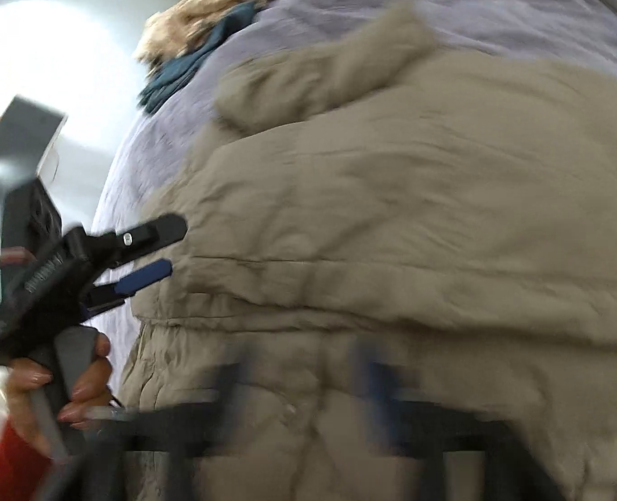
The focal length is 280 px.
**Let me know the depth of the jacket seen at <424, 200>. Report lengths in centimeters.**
about 14.8 centimeters

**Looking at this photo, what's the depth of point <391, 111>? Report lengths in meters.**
about 0.172 meters

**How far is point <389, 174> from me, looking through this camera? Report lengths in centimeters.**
about 15.8 centimeters

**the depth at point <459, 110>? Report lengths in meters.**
about 0.151 meters

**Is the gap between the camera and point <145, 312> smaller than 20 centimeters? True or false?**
false

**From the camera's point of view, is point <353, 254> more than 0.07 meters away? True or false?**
true

